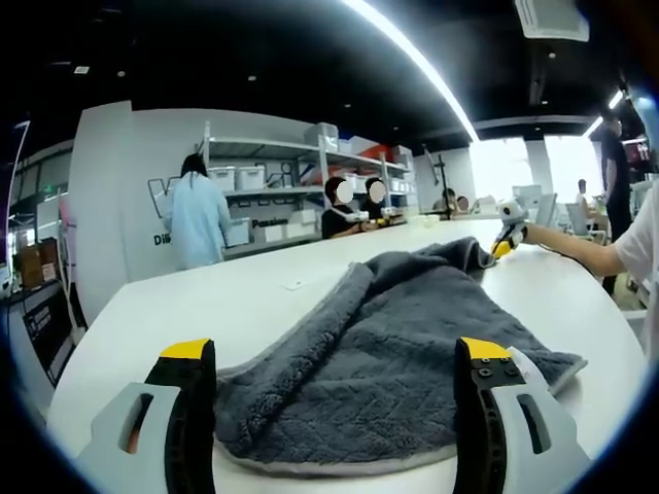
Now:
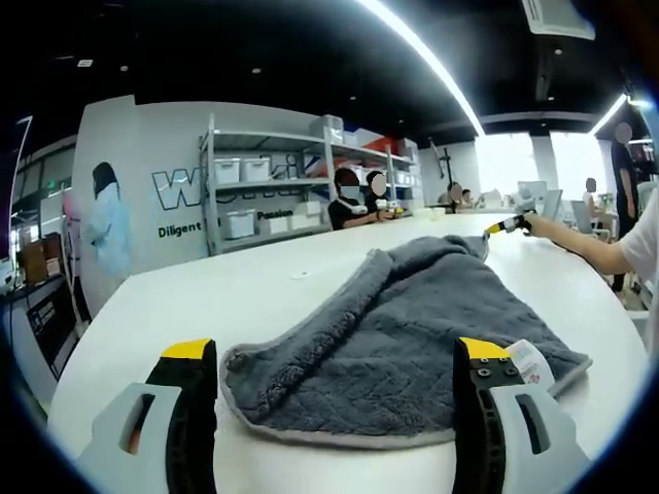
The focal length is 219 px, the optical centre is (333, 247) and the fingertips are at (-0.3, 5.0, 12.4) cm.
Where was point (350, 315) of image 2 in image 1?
[329, 336]
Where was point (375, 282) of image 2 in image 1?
[354, 298]
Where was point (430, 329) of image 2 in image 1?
[413, 342]
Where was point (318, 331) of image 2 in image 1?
[296, 355]
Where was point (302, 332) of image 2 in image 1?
[279, 354]
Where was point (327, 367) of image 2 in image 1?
[308, 392]
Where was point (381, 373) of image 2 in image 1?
[365, 395]
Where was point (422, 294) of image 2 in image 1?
[402, 308]
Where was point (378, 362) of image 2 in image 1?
[361, 384]
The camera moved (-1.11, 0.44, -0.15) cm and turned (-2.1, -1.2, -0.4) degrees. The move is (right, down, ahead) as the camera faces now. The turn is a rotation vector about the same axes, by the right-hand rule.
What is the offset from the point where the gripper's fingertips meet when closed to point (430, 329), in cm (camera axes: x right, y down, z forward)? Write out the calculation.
In image 1: (413, 342)
Lens distortion: too large to triangulate
Estimated depth ~ 17.0 cm
Right of the camera ~ 8.6 cm
Down from the camera ~ 7.3 cm
From the fingertips = (right, down, depth) - fingertips = (8.6, 7.3, 17.0) - (-0.3, 5.0, 12.4) = (8.9, 2.3, 4.6) cm
Between the fingers? no
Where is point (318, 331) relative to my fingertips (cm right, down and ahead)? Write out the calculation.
In image 1: (296, 355)
Lens distortion: too large to triangulate
Estimated depth ~ 17.9 cm
Right of the camera ~ -1.3 cm
Down from the camera ~ 7.3 cm
From the fingertips = (right, down, depth) - fingertips = (-1.3, 7.3, 17.9) - (-0.3, 5.0, 12.4) = (-1.0, 2.3, 5.5) cm
Between the fingers? no
